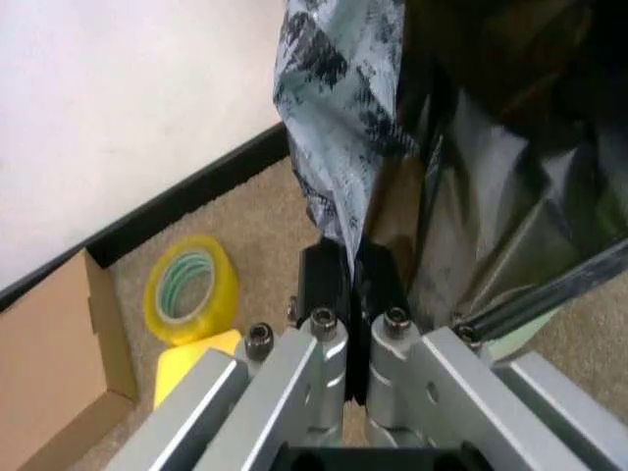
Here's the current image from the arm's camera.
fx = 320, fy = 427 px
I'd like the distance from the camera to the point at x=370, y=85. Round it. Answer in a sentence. I'd say 0.11 metres.
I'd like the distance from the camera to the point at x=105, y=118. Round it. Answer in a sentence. I'd say 0.39 metres.
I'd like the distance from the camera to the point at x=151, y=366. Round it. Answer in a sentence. I'd say 0.42 metres.
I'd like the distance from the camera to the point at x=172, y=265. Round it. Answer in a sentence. I'd say 0.44 metres.
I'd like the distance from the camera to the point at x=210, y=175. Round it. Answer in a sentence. I'd say 0.50 metres.
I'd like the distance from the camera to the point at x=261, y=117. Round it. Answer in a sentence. I'd say 0.48 metres.
